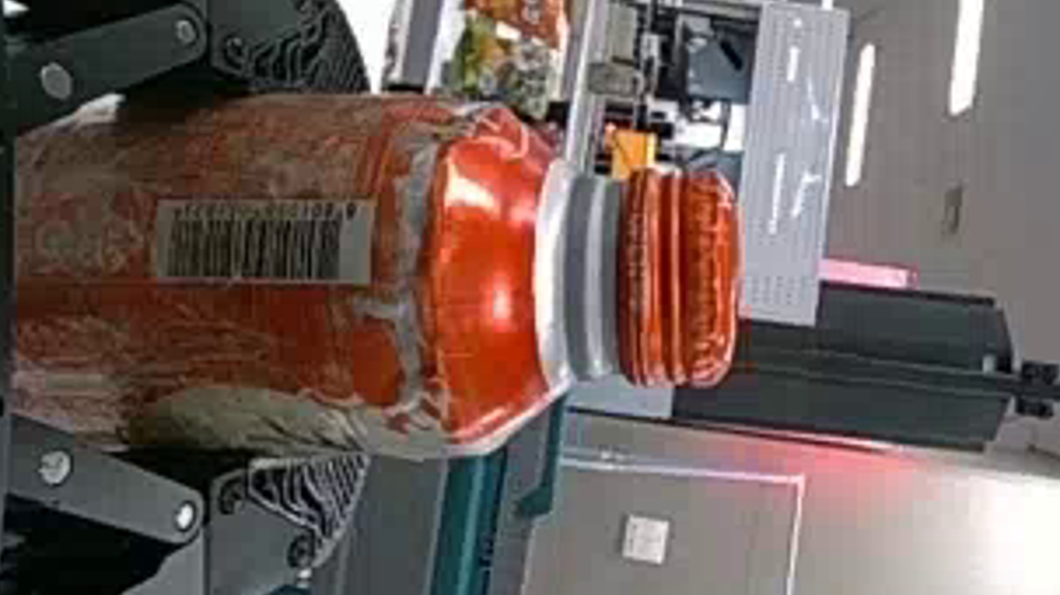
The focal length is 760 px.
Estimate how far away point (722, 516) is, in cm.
229.9
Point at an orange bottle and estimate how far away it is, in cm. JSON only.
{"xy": [323, 271], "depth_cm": 12.1}
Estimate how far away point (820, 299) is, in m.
1.669
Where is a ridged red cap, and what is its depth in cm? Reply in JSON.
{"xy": [680, 215], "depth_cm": 13.4}
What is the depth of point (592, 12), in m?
1.452
